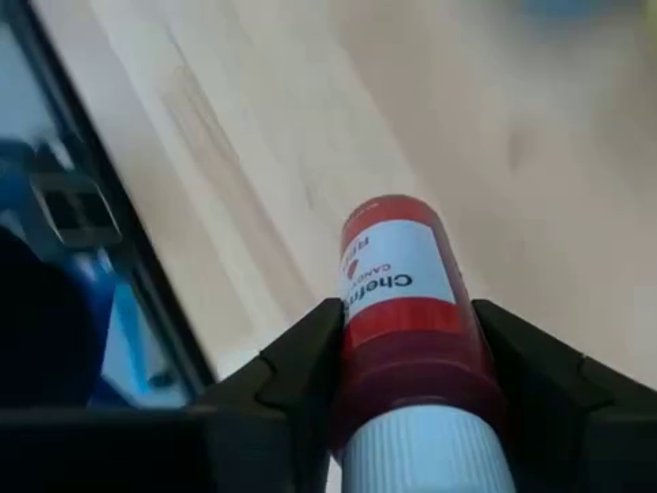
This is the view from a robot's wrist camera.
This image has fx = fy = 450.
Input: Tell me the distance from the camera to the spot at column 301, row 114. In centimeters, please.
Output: Close to 27.4 centimetres.
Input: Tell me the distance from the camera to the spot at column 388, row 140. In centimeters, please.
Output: Close to 25.3 centimetres.
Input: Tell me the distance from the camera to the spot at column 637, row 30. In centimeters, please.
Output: Close to 20.0 centimetres.
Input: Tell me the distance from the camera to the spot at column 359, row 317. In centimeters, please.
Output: Close to 8.6 centimetres.
